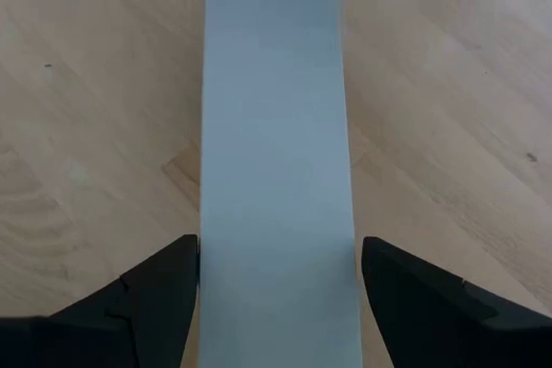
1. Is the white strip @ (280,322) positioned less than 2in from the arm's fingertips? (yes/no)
Yes
